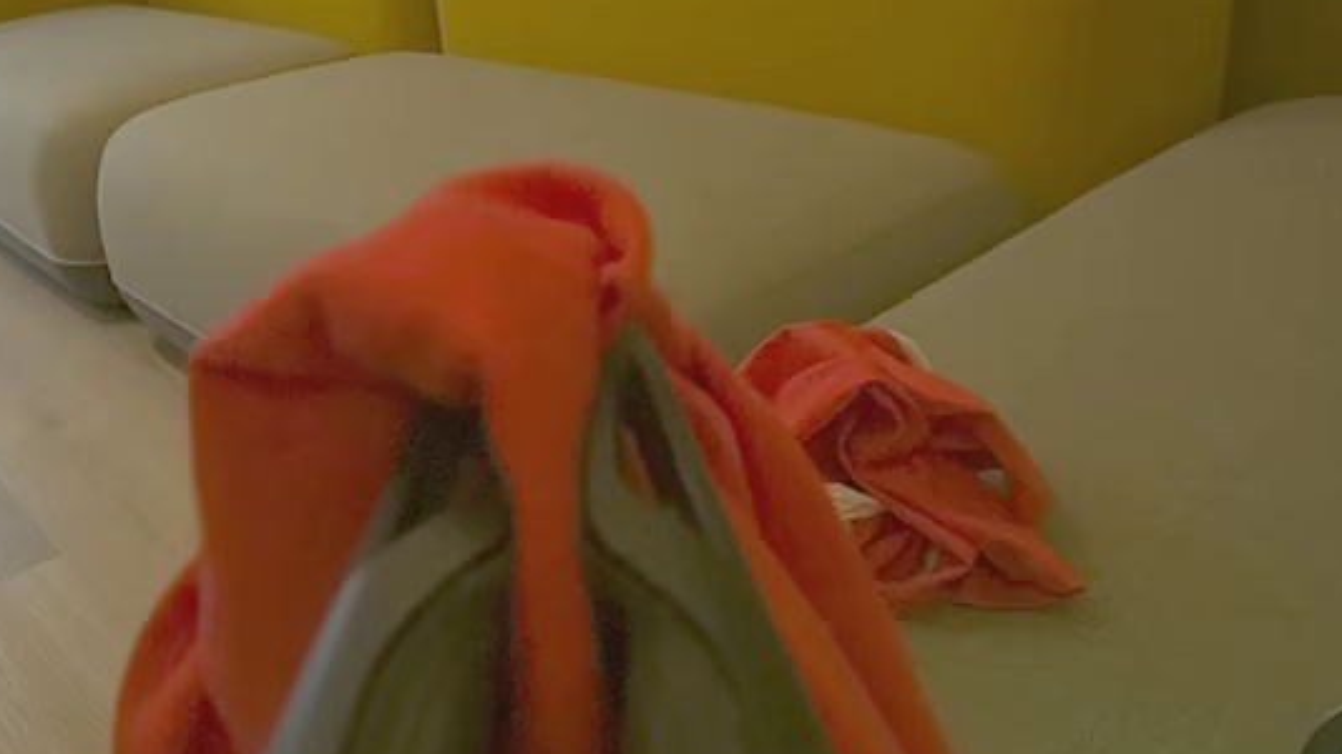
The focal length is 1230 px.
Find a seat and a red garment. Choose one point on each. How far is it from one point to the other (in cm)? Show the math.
Seat: pixel (820, 209), depth ≈ 106.5 cm
Red garment: pixel (898, 431), depth ≈ 53.3 cm
Gap in the image plane ≈ 11.6 cm
Depth gap = 106.5 - 53.3 = 53.2 cm
Straight-line distance = √(gap in the image plane² + depth gap²) = √(11.6² + 53.2²) = 54.4 cm
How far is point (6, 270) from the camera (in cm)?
219.1
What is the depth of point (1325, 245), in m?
0.85
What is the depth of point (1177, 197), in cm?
97.9
